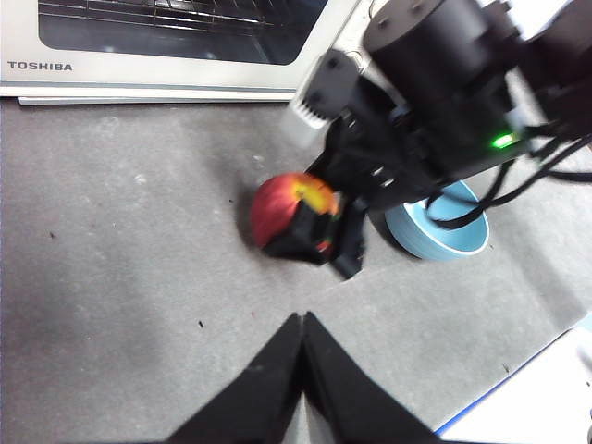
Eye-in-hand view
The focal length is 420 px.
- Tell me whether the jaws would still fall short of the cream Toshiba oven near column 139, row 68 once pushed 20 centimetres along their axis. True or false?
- True
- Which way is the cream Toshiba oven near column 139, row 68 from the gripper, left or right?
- Hmm, left.
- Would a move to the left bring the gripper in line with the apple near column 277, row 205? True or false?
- True
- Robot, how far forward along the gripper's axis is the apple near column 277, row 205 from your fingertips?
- Estimated 0.194 metres.
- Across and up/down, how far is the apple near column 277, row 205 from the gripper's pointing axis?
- It's 0.020 metres left and 0.027 metres down.
